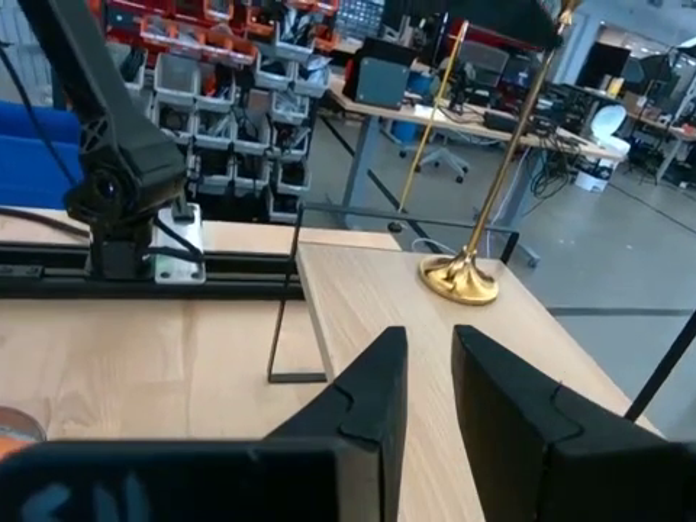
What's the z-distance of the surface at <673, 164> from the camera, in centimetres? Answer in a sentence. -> The camera is separated from the surface at <673, 164> by 522.0 centimetres.
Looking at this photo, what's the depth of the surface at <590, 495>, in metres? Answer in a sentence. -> Relative to the camera, the surface at <590, 495> sits at a depth of 0.047 metres.
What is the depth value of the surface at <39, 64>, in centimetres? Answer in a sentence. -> The surface at <39, 64> lies at roughly 224.5 centimetres from the camera.
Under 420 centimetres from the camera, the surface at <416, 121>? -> Yes.
